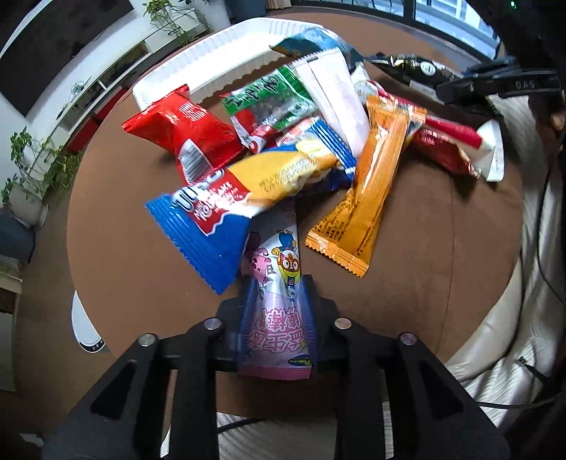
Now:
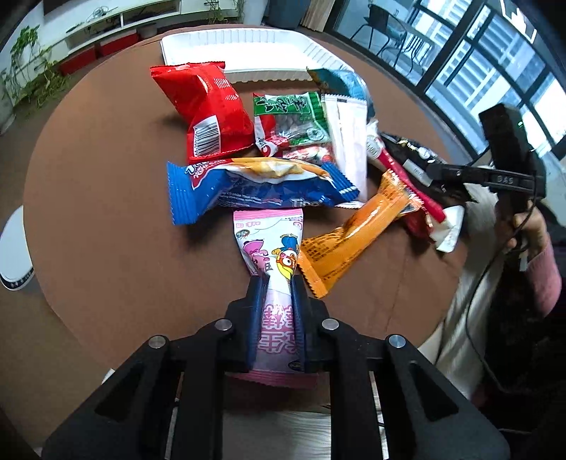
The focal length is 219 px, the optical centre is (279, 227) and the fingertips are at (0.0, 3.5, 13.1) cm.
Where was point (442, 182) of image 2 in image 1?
[455, 102]
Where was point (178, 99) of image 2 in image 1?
[158, 139]
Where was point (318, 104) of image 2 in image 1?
[292, 75]
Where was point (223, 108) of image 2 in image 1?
[194, 129]
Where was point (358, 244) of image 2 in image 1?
[373, 202]
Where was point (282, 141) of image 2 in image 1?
[265, 130]
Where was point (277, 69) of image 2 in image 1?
[243, 62]
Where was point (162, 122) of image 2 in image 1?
[160, 160]
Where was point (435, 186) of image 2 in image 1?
[452, 104]
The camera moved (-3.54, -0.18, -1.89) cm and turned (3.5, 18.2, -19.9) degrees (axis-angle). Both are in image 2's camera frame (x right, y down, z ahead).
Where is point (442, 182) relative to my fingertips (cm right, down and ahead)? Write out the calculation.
In image 1: (455, 102)
Lens distortion: too large to triangulate
Depth ≈ 18.1 cm
Right of the camera ≈ 17.3 cm
Down from the camera ≈ -4.8 cm
Offset = (right, down, depth) - fingertips = (17.3, -4.8, 18.1) - (0.0, 3.5, 13.1) = (17.3, -8.3, 5.0) cm
Between the fingers? no
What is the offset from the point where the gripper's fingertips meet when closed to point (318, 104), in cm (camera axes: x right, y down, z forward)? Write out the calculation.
In image 1: (292, 75)
Lens distortion: too large to triangulate
Depth ≈ 18.7 cm
Right of the camera ≈ 3.8 cm
Down from the camera ≈ -12.0 cm
Offset = (right, down, depth) - fingertips = (3.8, -12.0, 18.7) - (0.0, 3.5, 13.1) = (3.8, -15.5, 5.6) cm
Between the fingers? no
